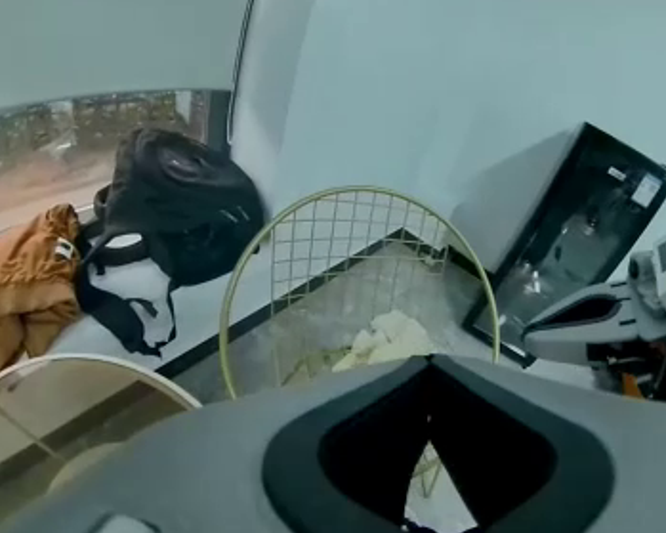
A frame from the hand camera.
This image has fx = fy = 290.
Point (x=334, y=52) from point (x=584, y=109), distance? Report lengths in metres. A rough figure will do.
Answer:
around 1.16 m
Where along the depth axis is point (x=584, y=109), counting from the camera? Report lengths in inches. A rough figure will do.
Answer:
around 33 in
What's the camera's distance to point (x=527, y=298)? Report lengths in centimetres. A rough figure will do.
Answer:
around 103 cm
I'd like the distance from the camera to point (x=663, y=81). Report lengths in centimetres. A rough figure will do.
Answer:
around 53 cm
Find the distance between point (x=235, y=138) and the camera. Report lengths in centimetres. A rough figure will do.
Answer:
around 82 cm
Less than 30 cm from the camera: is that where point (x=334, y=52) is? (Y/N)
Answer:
N
